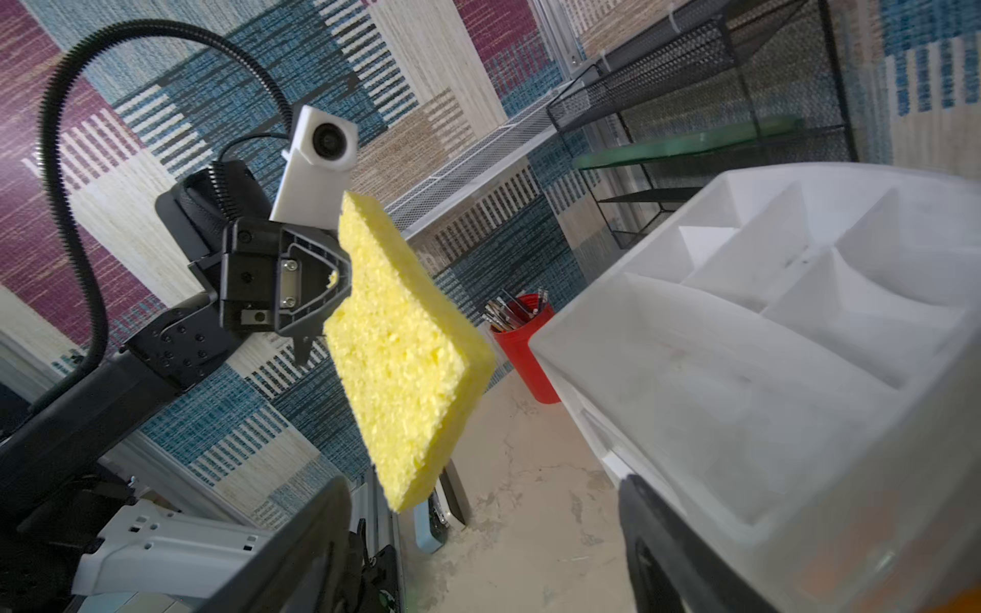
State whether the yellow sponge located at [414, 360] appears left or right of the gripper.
Left

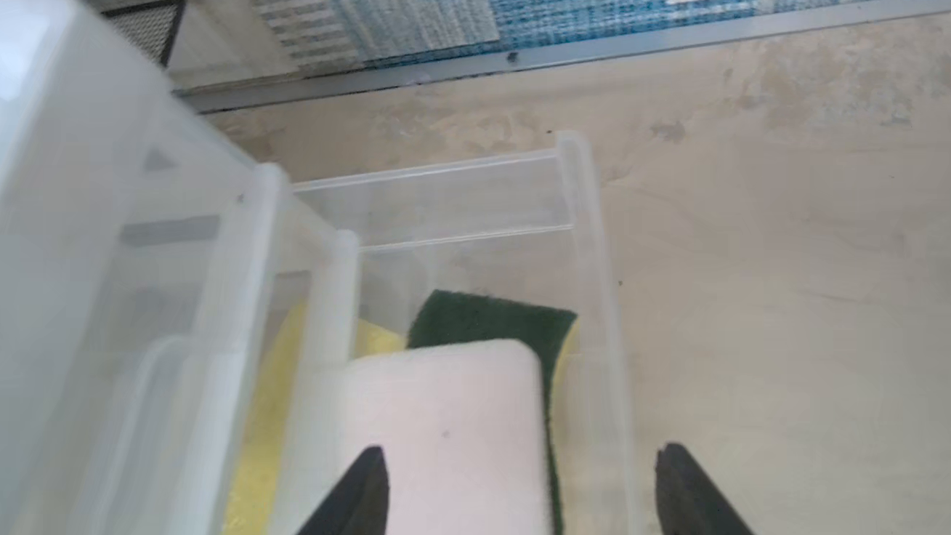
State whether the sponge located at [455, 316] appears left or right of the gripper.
Left

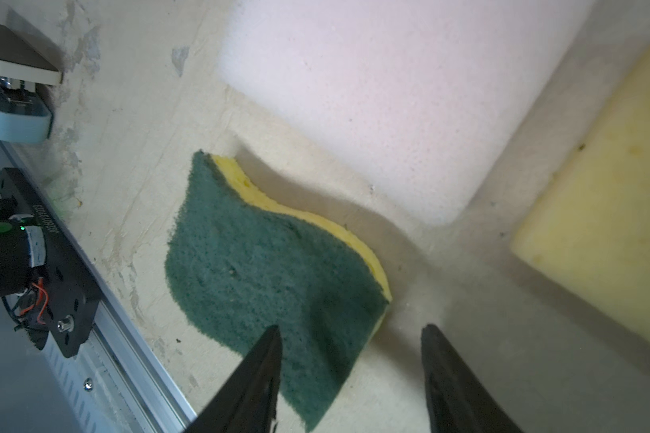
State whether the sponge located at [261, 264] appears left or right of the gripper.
Left

